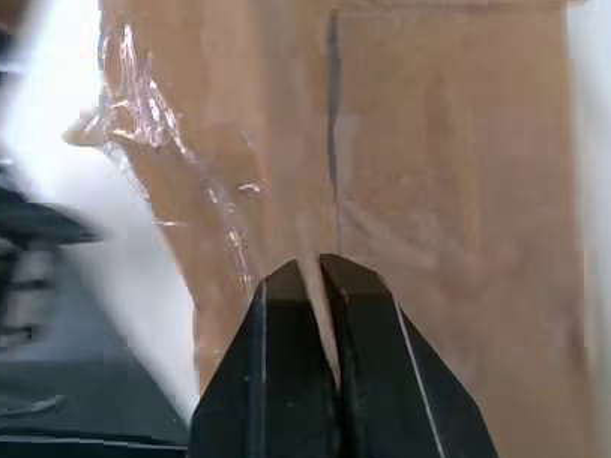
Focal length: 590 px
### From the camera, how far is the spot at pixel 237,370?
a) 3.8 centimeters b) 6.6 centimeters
b

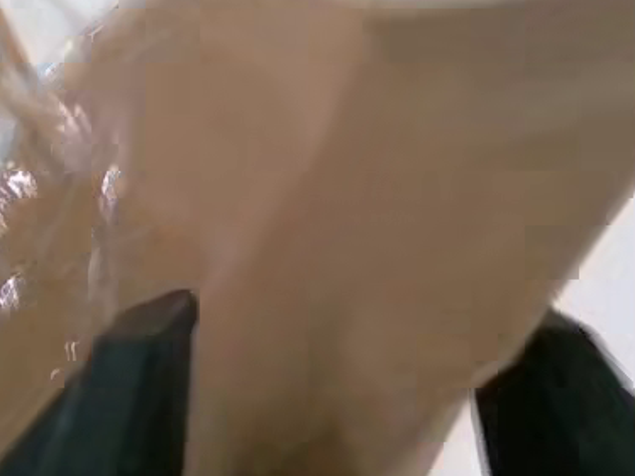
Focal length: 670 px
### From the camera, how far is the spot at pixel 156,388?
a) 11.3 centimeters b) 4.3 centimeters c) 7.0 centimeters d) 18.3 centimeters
c

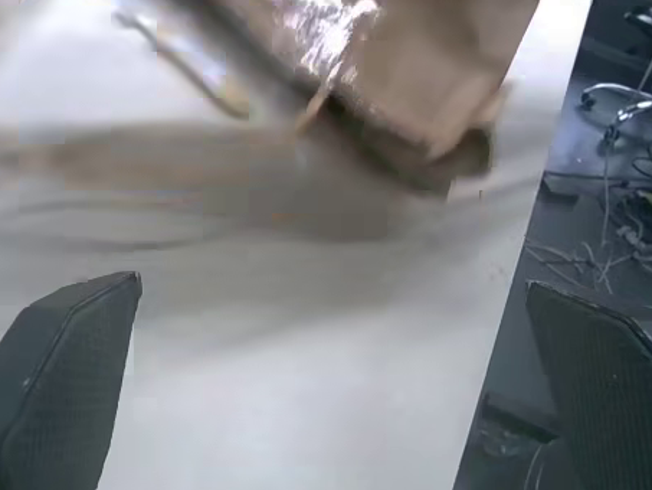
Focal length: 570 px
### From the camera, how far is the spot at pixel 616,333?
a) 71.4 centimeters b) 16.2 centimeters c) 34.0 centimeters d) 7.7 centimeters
d

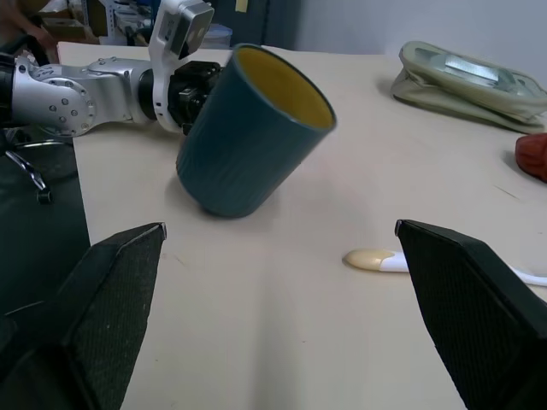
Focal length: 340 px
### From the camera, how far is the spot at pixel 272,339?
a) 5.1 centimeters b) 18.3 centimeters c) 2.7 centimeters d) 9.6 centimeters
b

